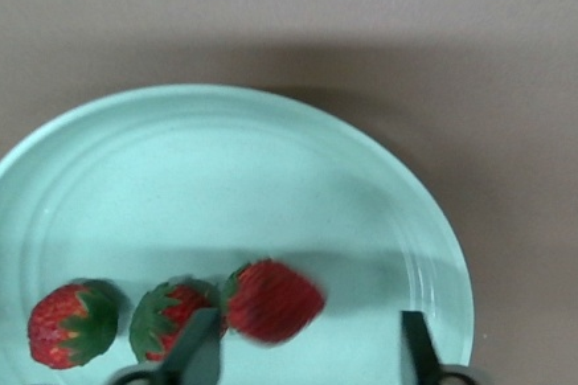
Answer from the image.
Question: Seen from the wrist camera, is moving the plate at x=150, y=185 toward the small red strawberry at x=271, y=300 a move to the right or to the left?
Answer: right

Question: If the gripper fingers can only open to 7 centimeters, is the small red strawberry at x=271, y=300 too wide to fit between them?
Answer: no

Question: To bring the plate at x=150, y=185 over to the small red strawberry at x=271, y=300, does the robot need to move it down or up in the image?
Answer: down

